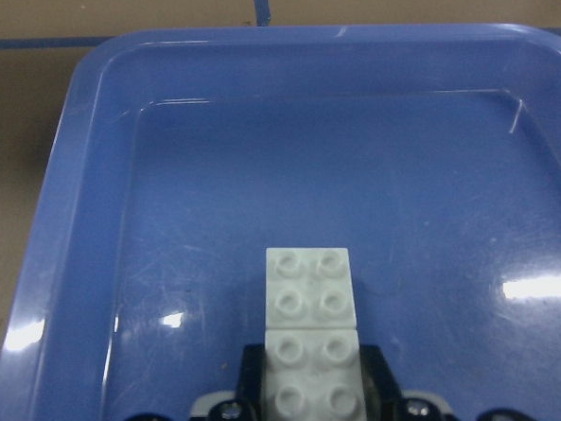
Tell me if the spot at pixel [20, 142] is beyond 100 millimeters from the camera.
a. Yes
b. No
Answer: a
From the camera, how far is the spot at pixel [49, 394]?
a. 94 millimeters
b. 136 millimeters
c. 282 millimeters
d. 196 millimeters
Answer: b
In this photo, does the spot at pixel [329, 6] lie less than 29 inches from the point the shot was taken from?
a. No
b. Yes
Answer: b
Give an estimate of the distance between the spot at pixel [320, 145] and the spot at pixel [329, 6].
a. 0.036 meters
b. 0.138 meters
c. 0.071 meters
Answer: b
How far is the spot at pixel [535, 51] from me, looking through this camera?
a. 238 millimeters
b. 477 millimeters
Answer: a
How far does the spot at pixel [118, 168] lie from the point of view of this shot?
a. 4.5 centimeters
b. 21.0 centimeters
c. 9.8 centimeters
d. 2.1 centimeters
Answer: b
